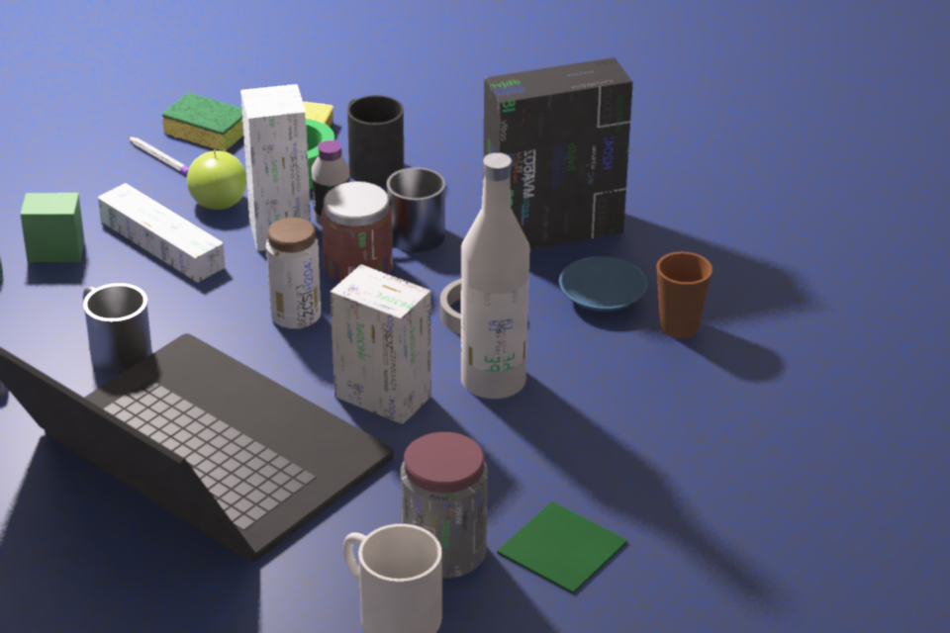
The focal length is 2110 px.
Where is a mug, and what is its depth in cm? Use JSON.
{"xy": [375, 138], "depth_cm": 273.8}
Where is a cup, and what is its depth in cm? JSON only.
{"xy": [682, 292], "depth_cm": 247.2}
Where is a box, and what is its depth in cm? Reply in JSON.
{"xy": [381, 343], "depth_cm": 233.7}
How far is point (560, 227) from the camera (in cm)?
266.3
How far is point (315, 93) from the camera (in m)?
2.972
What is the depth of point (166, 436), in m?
2.349
